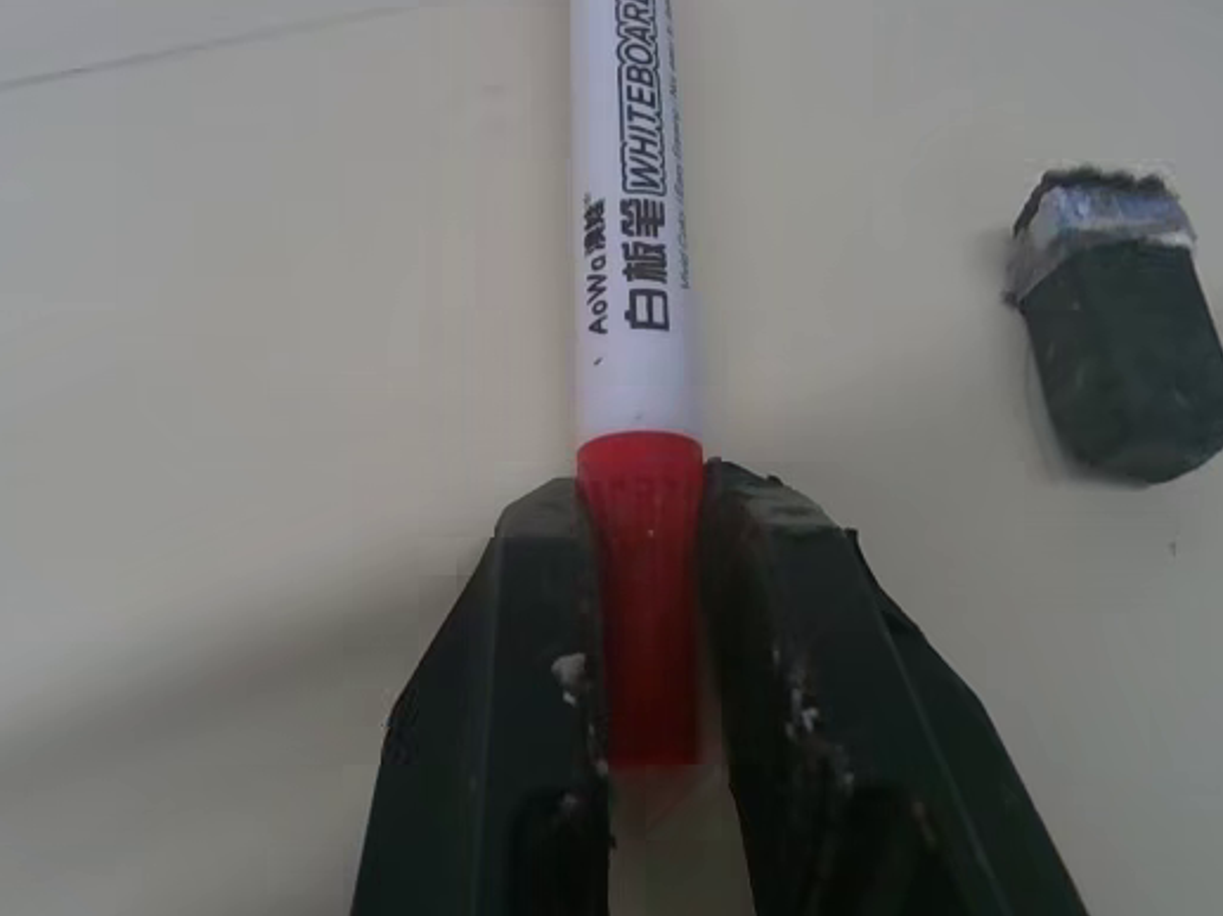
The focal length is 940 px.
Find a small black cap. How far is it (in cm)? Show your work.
Pixel: (1127, 325)
Edge pixels: (1071, 170), (1160, 482)
Size in the image = sqrt((1160 - 1071)^2 + (482 - 170)^2) = 324 px
Real size: about 3.9 cm
Depth = focal length * real size / size in the image = 940 * 3.9 / 324 = 11.3 cm
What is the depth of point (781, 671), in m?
0.07
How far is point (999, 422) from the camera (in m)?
0.12
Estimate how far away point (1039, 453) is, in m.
0.11
